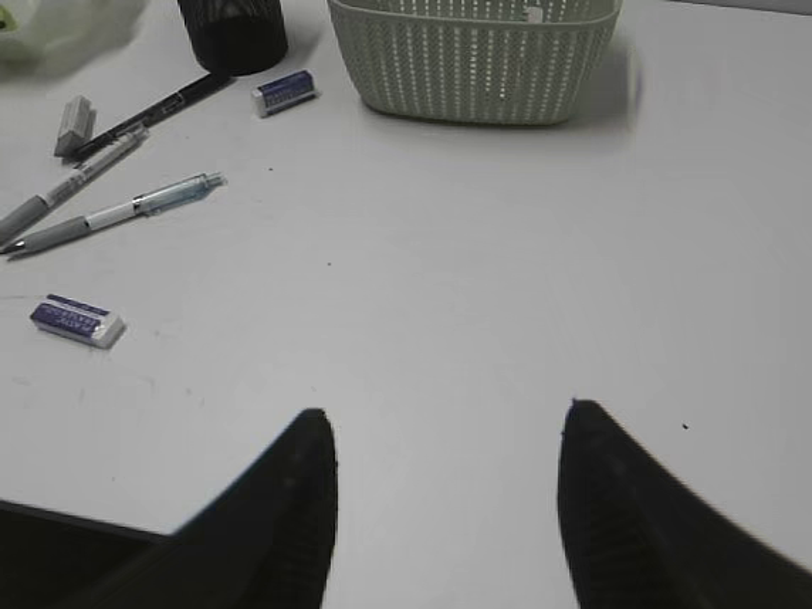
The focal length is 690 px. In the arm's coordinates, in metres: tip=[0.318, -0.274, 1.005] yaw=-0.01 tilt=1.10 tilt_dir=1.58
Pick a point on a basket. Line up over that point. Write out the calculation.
Basket: pixel (474, 58)
Spot straight below the gripper: below the picture
Offset right in the picture ≈ 0.020 m
Offset up in the picture ≈ 0.380 m
Picture right, in the arm's axes = (cos(yaw), sin(yaw)) = (cos(-0.01), sin(-0.01)) = (1.000, -0.010)
Picture up, in the arm's axes = (-sin(yaw), cos(yaw)) = (0.010, 1.000)
Move = offset right * picture right + offset up * picture up = 0.020 * (1.000, -0.010) + 0.380 * (0.010, 1.000) = (0.024, 0.380) m
Goal = tip + move = (0.318, -0.274) + (0.024, 0.380) = (0.342, 0.106) m
Distance to move = sqrt(0.024^2 + 0.380^2) = 0.381 m
Lined up before moving (within 0.02 m)? 0.381 >= 0.02, so no
